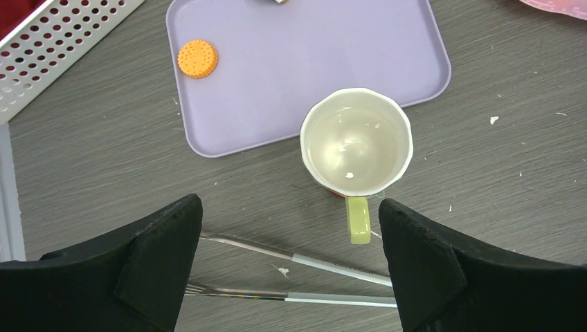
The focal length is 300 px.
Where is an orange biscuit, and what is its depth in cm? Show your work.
Location: (199, 54)
Edge pixels: (178, 59), (217, 59)
Size in pixels = 217 - 178 = 39 px
Real size ≈ 5.0 cm
Depth = focal length * real size / size in pixels = 300 * 5.0 / 39 = 38.5 cm
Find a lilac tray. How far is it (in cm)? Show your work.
Location: (302, 48)
Edge pixels: (177, 81), (439, 36)
Size in pixels = sqrt((439 - 177)^2 + (81 - 36)^2) = 266 px
Real size ≈ 31.1 cm
Depth = focal length * real size / size in pixels = 300 * 31.1 / 266 = 35.1 cm
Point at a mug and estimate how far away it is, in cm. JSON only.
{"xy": [355, 133], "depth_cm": 30.9}
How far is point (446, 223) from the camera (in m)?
0.311
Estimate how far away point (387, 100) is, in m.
0.222
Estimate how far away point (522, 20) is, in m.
0.326
